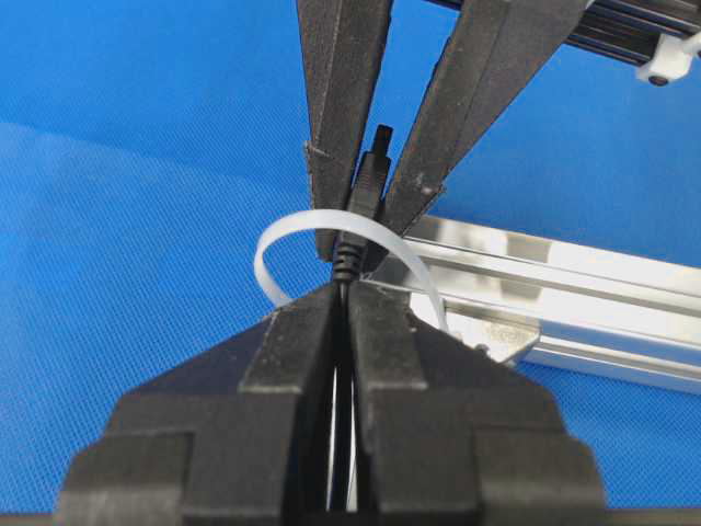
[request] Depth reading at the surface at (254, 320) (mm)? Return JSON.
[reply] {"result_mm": 218}
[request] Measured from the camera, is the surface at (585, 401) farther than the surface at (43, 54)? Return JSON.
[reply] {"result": false}
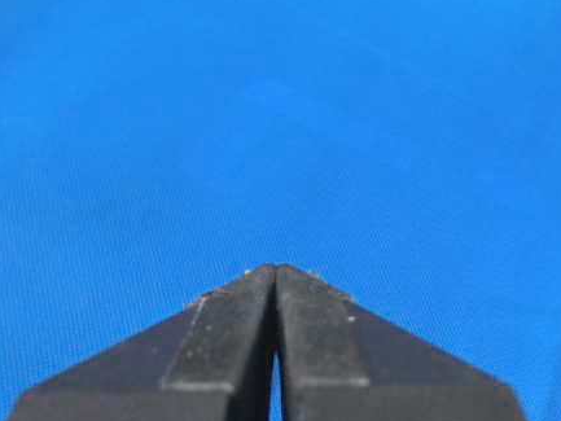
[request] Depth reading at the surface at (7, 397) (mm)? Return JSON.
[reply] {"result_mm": 229}
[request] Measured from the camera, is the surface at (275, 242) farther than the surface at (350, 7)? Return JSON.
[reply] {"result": false}
